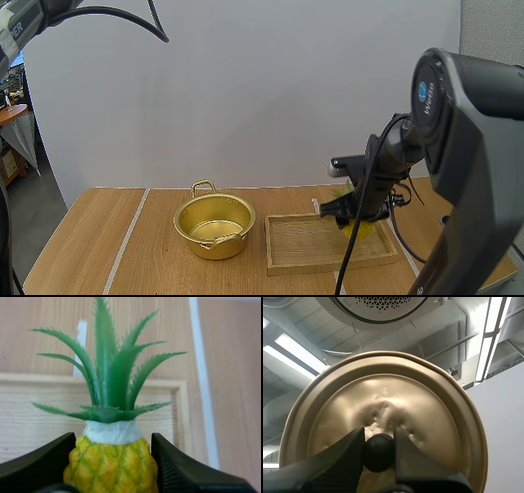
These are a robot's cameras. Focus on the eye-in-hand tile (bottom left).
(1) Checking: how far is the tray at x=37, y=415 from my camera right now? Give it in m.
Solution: 0.202 m
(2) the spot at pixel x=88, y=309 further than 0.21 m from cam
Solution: yes
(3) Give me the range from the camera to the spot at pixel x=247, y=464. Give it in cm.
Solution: 20.8 cm
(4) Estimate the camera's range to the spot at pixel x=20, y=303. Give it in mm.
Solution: 267 mm
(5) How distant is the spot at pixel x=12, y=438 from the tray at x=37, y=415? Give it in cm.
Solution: 3.8 cm
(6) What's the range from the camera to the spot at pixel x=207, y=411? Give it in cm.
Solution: 22.8 cm
